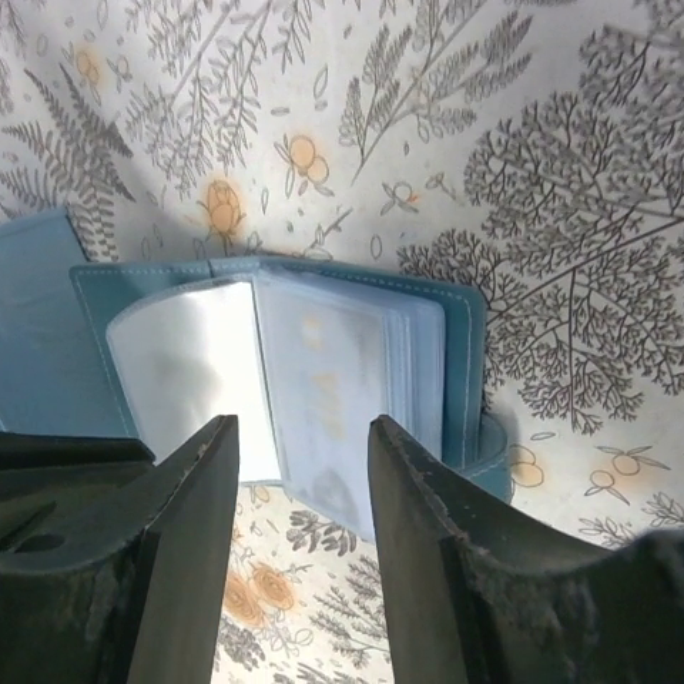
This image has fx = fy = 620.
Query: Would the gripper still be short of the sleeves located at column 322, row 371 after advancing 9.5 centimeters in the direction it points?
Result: no
